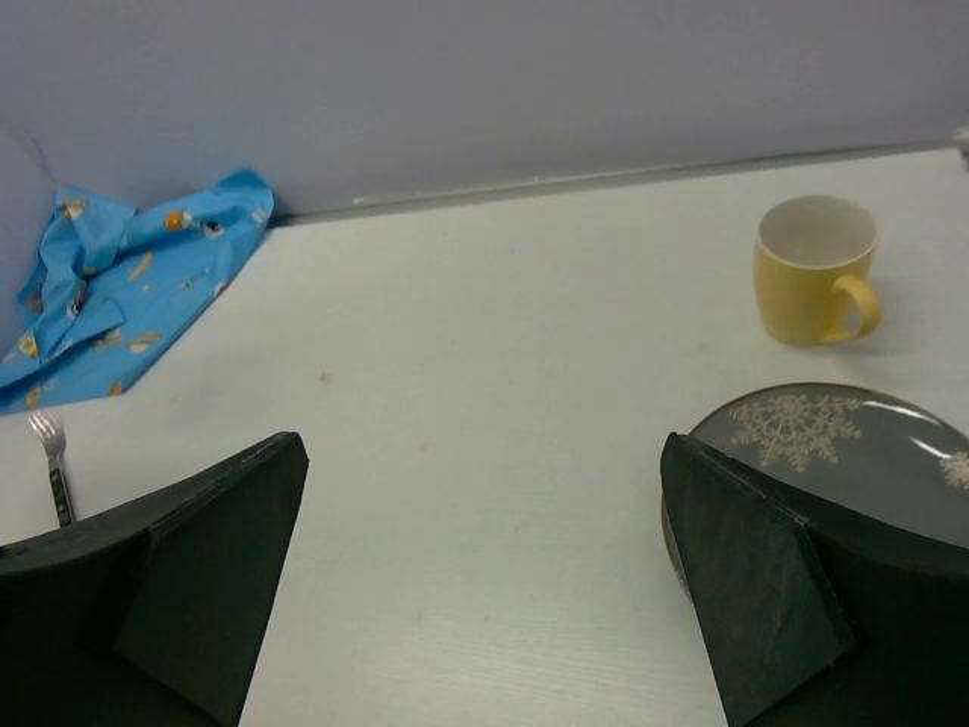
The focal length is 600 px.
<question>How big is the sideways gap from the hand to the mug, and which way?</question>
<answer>right: 22.9cm</answer>
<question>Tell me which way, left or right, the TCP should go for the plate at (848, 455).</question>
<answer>right</answer>
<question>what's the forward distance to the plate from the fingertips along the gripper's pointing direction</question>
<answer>14.3cm</answer>
